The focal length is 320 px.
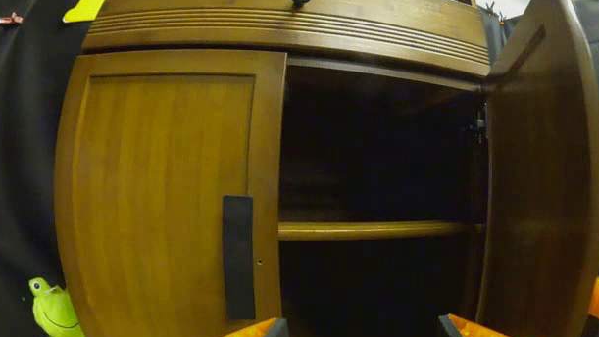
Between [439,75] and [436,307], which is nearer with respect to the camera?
[439,75]

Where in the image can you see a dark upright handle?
(237, 257)

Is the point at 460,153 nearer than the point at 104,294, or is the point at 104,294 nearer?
the point at 104,294

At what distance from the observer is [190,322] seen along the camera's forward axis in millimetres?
323

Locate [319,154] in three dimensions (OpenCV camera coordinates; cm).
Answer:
(4.4, -3.6, 70.8)

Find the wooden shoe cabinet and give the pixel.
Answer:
[284, 14]

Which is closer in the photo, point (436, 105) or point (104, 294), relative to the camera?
point (104, 294)

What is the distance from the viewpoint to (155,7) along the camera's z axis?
33.0 centimetres

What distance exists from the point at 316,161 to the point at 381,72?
1.223 ft

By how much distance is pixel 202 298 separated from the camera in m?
0.326

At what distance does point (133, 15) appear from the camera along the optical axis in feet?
1.069

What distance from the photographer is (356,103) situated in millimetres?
538

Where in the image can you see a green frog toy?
[64, 316]

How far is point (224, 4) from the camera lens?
13.39 inches

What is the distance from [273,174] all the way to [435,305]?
0.389 metres

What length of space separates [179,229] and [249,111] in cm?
16.7

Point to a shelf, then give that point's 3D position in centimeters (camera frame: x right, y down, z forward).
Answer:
(373, 230), at (8.5, 8.3, 35.3)

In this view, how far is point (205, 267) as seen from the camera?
32.8cm

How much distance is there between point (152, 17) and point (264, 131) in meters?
0.235

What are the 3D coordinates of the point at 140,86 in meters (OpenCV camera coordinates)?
(-0.191, -0.108, 0.326)

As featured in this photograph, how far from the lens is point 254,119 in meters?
0.339
